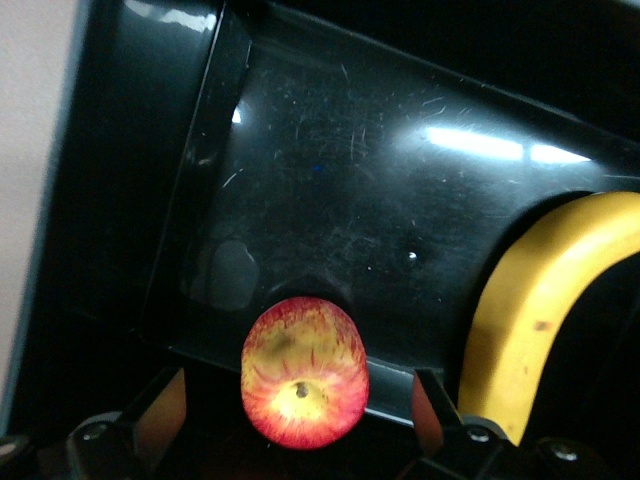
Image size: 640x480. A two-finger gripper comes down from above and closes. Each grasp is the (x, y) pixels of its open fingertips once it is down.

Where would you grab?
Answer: [[228, 352], [385, 370]]

